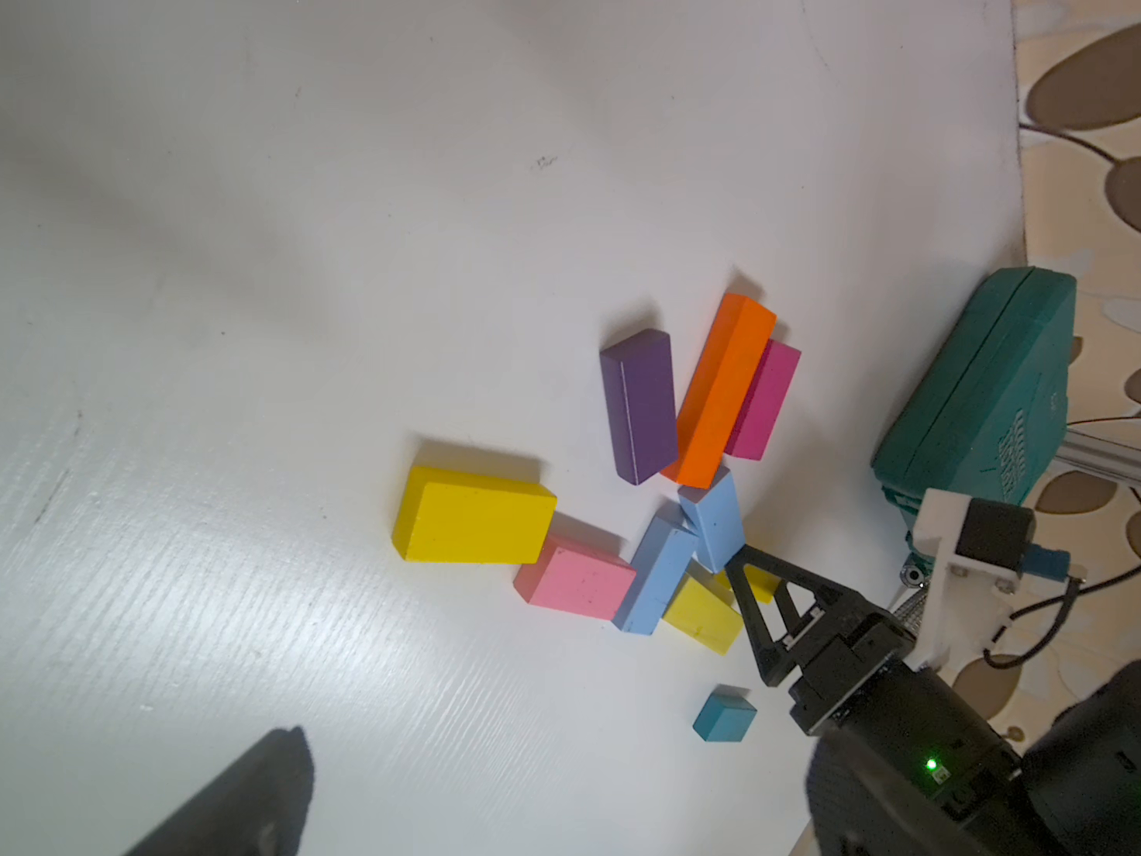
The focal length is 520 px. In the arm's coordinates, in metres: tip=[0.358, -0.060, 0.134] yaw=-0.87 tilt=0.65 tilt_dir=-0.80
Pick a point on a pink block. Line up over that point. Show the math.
Pink block: pixel (580, 579)
Where the gripper would land: (357, 498)
Error right in the image ≈ 0.087 m
Error up in the image ≈ -0.061 m
Image right, in the arm's axes = (cos(yaw), sin(yaw)) = (cos(-0.87), sin(-0.87)) = (0.645, -0.764)
Image up, in the arm's axes = (-sin(yaw), cos(yaw)) = (0.764, 0.645)
Move = error right · image right + error up · image up = 0.087 · (0.645, -0.764) + (-0.061) · (0.764, 0.645) = (0.010, -0.106) m
Goal = tip + move = (0.358, -0.060) + (0.010, -0.106) = (0.368, -0.166) m
Distance to move = √(0.010² + (-0.106)²) = 0.106 m
Lined up already (within 0.02 m)? 0.106 ≥ 0.02, so no
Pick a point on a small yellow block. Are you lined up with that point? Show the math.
Small yellow block: pixel (466, 518)
Where the gripper would land: (357, 498)
Error right in the image ≈ 0.033 m
Error up in the image ≈ -0.012 m
Image right, in the arm's axes = (cos(yaw), sin(yaw)) = (cos(-0.87), sin(-0.87)) = (0.645, -0.764)
Image up, in the arm's axes = (-sin(yaw), cos(yaw)) = (0.764, 0.645)
Move = error right · image right + error up · image up = 0.033 · (0.645, -0.764) + (-0.012) · (0.764, 0.645) = (0.012, -0.033) m
Goal = tip + move = (0.358, -0.060) + (0.012, -0.033) = (0.370, -0.093) m
Distance to move = √(0.012² + (-0.033)²) = 0.035 m
Lined up (within 0.02 m)? 0.035 ≥ 0.02, so no
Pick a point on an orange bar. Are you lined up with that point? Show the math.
Orange bar: pixel (740, 334)
Where the gripper would land: (357, 498)
Error right in the image ≈ 0.177 m
Error up in the image ≈ 0.035 m
Image right, in the arm's axes = (cos(yaw), sin(yaw)) = (cos(-0.87), sin(-0.87)) = (0.645, -0.764)
Image up, in the arm's axes = (-sin(yaw), cos(yaw)) = (0.764, 0.645)
Move = error right · image right + error up · image up = 0.177 · (0.645, -0.764) + 0.035 · (0.764, 0.645) = (0.141, -0.113) m
Goal = tip + move = (0.358, -0.060) + (0.141, -0.113) = (0.499, -0.173) m
Distance to move = √(0.141² + (-0.113)²) = 0.181 m
Lined up (within 0.02 m)? 0.181 ≥ 0.02, so no
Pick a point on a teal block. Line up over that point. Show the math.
Teal block: pixel (725, 719)
Where the gripper would land: (357, 498)
Error right in the image ≈ 0.227 m
Error up in the image ≈ -0.241 m
Image right, in the arm's axes = (cos(yaw), sin(yaw)) = (cos(-0.87), sin(-0.87)) = (0.645, -0.764)
Image up, in the arm's axes = (-sin(yaw), cos(yaw)) = (0.764, 0.645)
Move = error right · image right + error up · image up = 0.227 · (0.645, -0.764) + (-0.241) · (0.764, 0.645) = (-0.038, -0.329) m
Goal = tip + move = (0.358, -0.060) + (-0.038, -0.329) = (0.320, -0.389) m
Distance to move = √((-0.038)² + (-0.329)²) = 0.331 m
Lined up already (within 0.02 m)? 0.331 ≥ 0.02, so no
